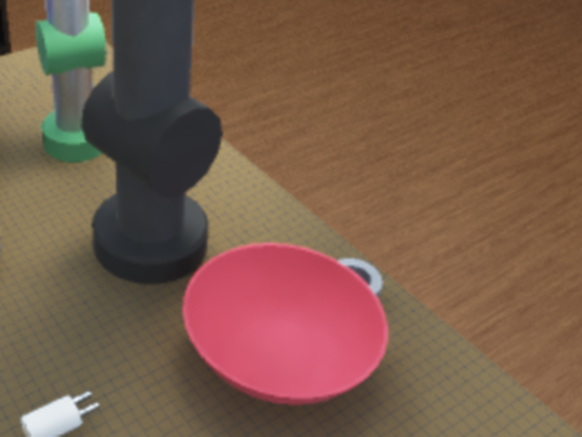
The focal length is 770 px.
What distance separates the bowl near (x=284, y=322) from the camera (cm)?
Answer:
Roughly 73.9 centimeters.
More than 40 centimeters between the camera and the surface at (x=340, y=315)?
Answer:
Yes
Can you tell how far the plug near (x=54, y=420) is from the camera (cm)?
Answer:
Estimated at 60.6 centimeters.
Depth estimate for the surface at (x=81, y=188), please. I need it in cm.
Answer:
Roughly 85.3 centimeters from the viewpoint.
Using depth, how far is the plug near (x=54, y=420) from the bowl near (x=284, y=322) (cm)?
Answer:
Straight line: 23.1 centimeters.
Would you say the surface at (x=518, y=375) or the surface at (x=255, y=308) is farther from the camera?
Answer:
The surface at (x=518, y=375) is farther.
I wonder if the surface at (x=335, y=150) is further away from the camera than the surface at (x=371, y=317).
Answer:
Yes
